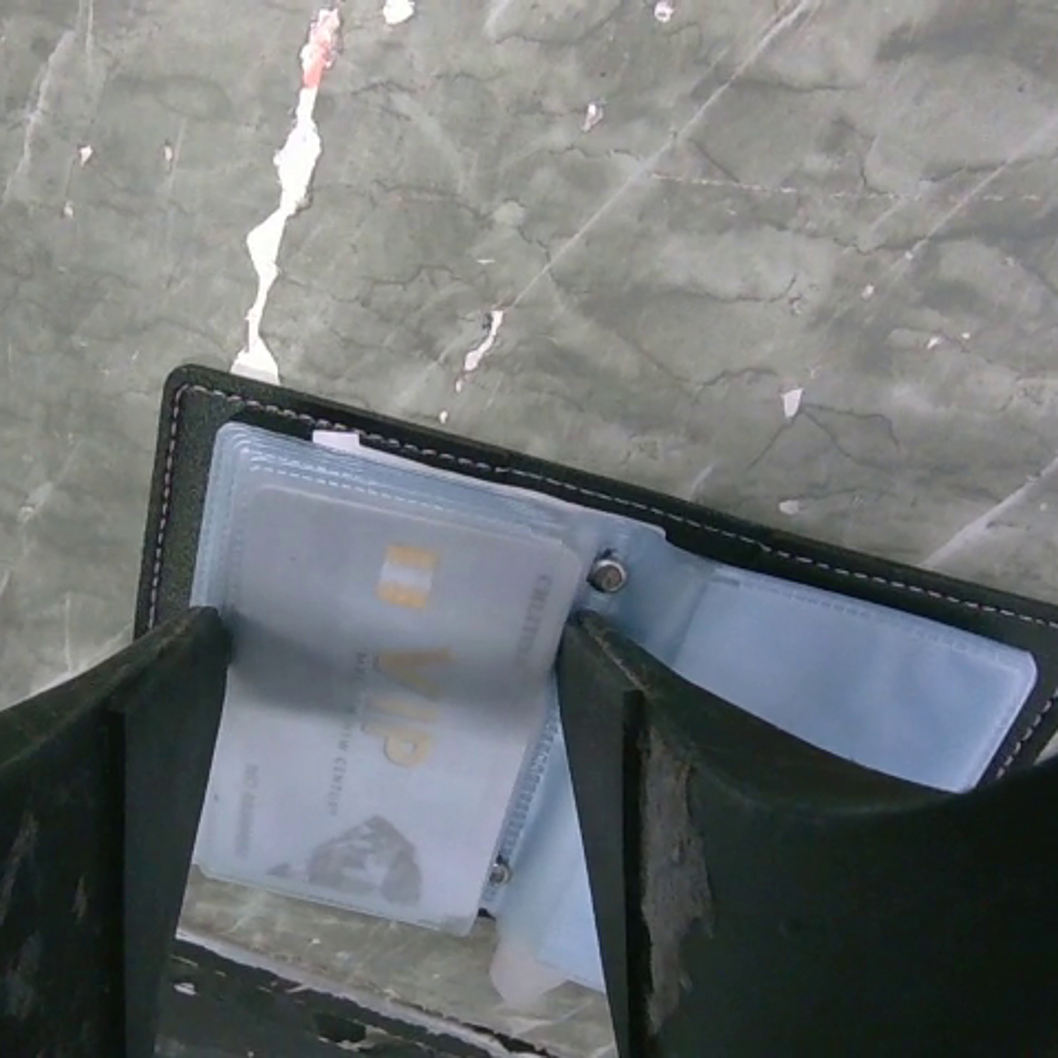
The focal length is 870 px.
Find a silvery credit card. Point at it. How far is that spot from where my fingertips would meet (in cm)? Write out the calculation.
Where the fingertips would meet: pixel (406, 621), depth: about 14.9 cm
Silvery credit card: pixel (395, 627), depth: about 14.7 cm
Forward = object depth - fingertip depth = 14.7 - 14.9 = -0.2 cm
Right of the fingertips: about -0.2 cm
Down from the fingertips: about 0.1 cm
Distance = sqrt(forward^2 + right^2 + down^2) = sqrt((-0.2)^2 + (-0.2)^2 + 0.1^2) = 0.3 cm
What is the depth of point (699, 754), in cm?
8.2
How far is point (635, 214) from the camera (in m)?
0.13
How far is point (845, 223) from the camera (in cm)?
12.2
